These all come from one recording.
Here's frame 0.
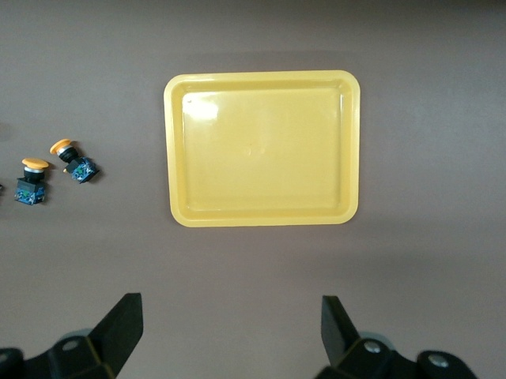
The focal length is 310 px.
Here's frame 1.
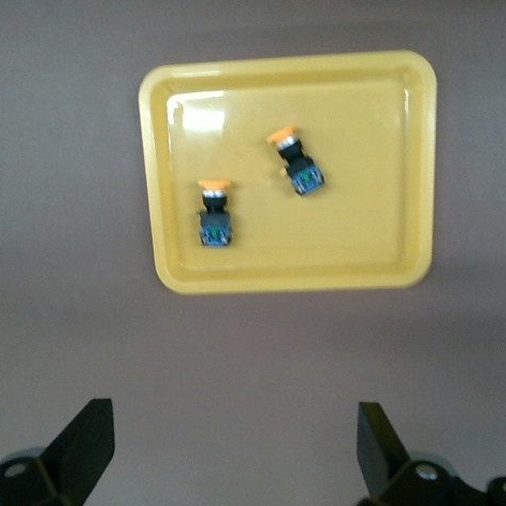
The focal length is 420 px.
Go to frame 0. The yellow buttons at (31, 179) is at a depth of 54 centimeters.
